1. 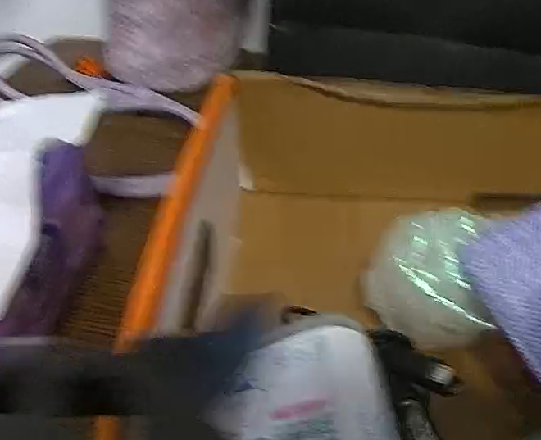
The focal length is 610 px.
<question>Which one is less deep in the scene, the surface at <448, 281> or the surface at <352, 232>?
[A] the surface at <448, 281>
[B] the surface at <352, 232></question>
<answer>A</answer>
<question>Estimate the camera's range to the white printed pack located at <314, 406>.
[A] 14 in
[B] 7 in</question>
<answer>B</answer>
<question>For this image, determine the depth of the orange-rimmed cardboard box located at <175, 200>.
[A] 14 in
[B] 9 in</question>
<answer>B</answer>
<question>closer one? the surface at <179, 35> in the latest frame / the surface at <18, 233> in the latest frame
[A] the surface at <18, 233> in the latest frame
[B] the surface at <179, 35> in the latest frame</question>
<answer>A</answer>
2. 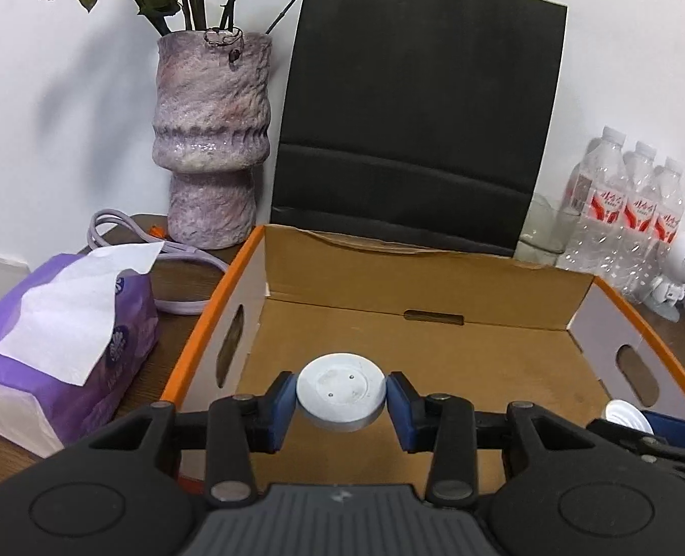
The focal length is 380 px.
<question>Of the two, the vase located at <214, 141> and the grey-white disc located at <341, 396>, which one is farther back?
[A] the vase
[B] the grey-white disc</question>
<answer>A</answer>
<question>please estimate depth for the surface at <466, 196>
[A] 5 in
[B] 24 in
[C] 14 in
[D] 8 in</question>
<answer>C</answer>
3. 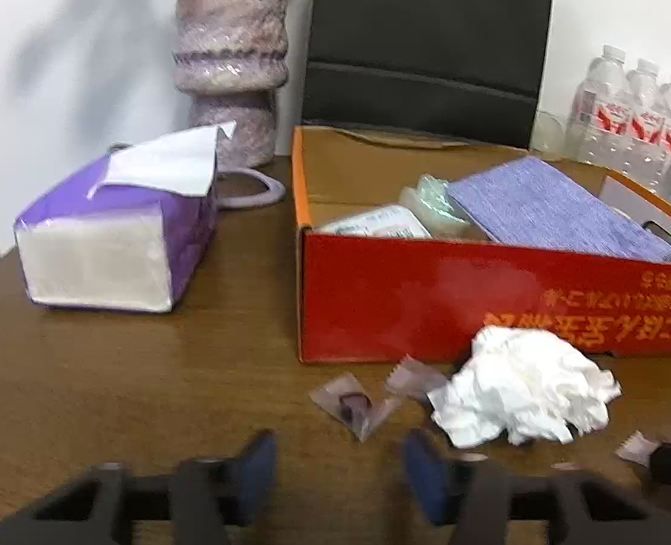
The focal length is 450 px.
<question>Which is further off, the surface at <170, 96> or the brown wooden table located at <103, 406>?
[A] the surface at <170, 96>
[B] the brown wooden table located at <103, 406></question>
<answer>A</answer>
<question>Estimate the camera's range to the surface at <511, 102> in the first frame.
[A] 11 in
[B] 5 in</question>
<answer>A</answer>
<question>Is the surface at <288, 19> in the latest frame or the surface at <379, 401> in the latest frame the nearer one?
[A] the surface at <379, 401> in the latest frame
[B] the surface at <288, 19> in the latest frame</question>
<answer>A</answer>
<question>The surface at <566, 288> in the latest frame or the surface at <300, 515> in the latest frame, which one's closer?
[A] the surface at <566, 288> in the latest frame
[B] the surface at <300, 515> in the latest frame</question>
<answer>B</answer>
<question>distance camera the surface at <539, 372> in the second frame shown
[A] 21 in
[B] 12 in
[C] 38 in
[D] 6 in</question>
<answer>B</answer>
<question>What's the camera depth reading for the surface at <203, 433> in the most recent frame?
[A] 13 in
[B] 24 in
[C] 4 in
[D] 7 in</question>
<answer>D</answer>
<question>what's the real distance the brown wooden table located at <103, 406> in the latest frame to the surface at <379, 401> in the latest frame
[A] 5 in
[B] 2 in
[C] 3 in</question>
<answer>A</answer>
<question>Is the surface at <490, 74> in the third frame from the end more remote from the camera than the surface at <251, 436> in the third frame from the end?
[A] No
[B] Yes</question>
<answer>B</answer>
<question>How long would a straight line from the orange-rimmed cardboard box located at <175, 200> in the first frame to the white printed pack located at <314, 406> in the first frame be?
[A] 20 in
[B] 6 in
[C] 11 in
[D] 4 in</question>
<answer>D</answer>
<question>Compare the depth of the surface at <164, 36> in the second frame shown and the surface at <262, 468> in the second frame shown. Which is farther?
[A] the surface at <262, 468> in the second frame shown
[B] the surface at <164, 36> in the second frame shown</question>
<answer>B</answer>
